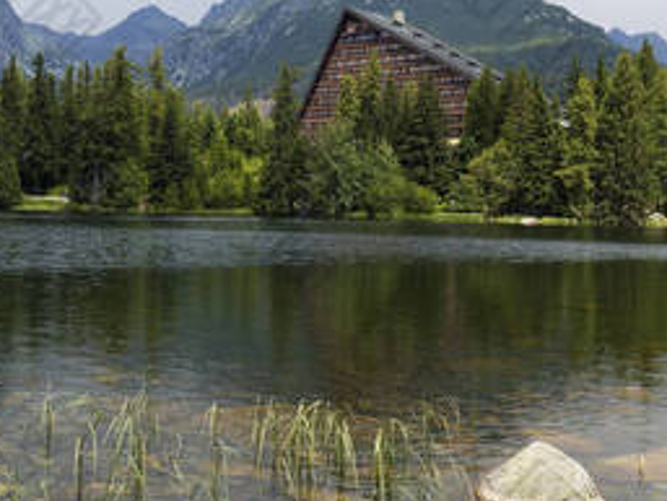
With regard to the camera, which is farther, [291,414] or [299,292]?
[299,292]

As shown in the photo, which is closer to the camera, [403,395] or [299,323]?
[403,395]

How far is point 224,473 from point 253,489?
914mm

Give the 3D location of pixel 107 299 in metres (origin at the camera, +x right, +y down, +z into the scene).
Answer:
(-10.03, 2.20, 38.60)

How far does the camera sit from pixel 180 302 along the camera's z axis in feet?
126

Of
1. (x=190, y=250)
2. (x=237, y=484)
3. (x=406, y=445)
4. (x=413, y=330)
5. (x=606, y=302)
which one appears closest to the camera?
(x=237, y=484)

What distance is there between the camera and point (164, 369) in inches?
958

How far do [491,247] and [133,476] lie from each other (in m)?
63.0

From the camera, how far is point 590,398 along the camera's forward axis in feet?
75.9

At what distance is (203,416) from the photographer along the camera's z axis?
19.2m

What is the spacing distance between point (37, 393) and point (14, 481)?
24.3ft

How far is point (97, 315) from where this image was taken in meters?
34.0

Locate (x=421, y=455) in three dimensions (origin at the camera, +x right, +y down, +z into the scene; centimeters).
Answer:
(154, 374, 1714)

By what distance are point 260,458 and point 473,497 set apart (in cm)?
382

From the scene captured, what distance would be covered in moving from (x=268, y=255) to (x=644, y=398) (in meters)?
42.0

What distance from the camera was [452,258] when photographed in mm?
64824

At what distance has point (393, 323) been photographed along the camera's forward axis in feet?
113

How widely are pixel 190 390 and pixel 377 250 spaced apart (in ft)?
161

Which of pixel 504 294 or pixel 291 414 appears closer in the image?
pixel 291 414

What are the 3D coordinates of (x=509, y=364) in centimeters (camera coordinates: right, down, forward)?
(500, 327, 2726)

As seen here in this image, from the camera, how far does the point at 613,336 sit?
33.3 metres

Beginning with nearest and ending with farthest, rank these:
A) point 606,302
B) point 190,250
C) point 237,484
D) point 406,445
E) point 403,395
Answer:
point 237,484, point 406,445, point 403,395, point 606,302, point 190,250

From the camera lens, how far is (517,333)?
108 feet
